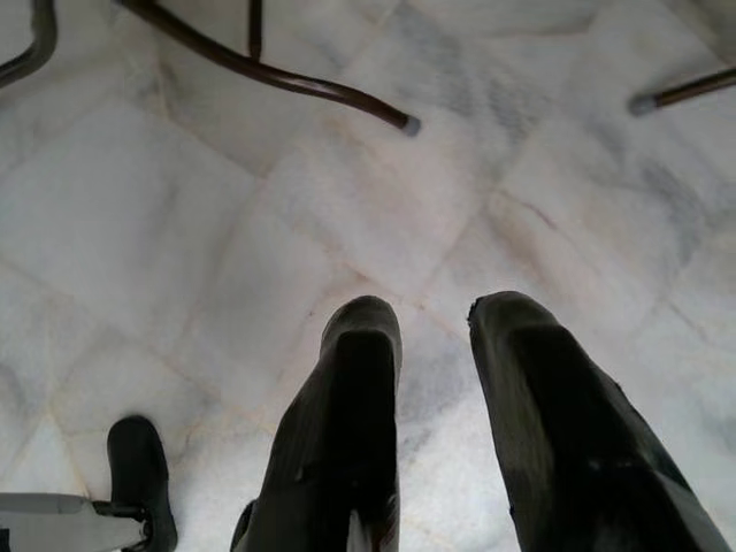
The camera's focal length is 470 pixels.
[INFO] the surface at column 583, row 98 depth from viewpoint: 0.63 meters
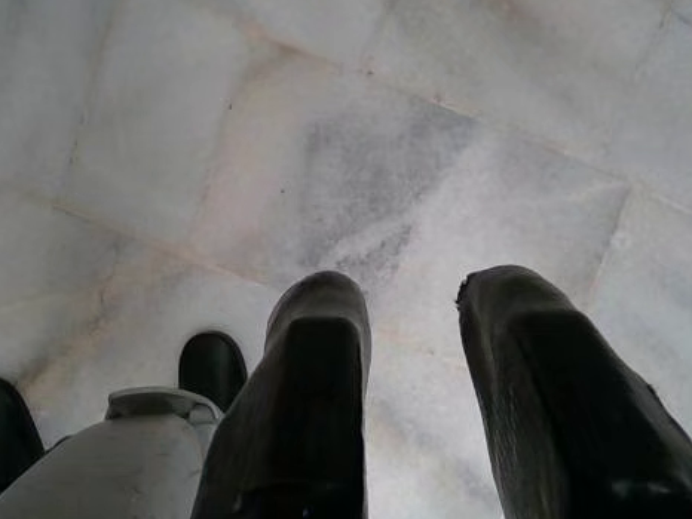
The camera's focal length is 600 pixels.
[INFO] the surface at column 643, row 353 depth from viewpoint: 0.63 meters
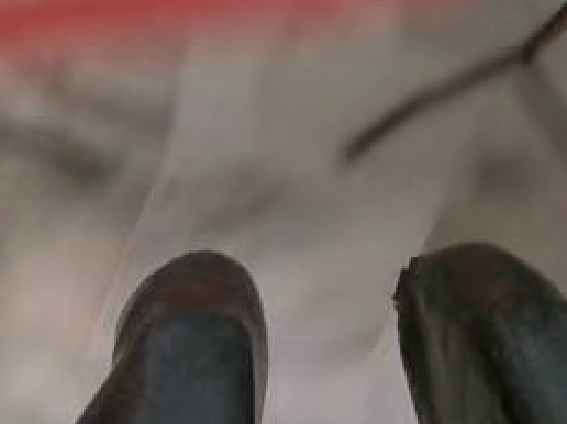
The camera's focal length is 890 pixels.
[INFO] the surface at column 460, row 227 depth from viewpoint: 1.02 meters
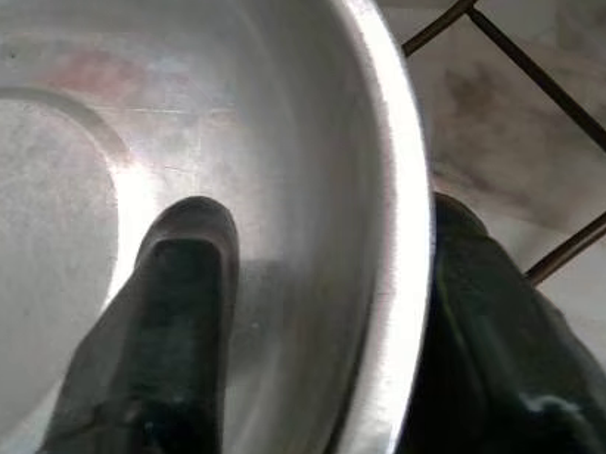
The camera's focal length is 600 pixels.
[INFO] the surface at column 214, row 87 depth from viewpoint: 0.13 meters
